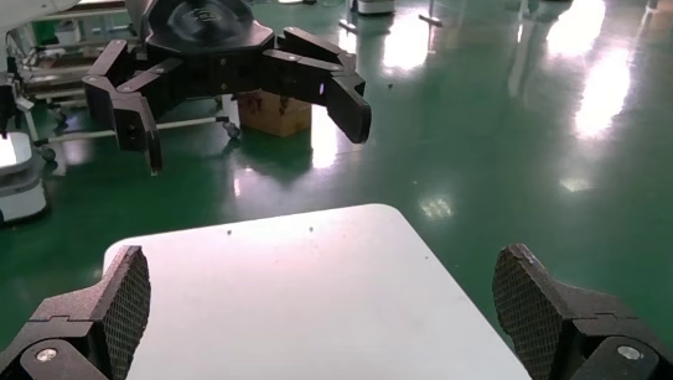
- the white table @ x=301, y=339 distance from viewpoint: 2.5 ft
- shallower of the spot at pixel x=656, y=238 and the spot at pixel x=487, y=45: the spot at pixel x=656, y=238
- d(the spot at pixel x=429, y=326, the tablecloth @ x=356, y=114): not in view
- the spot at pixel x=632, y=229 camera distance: 7.4 ft
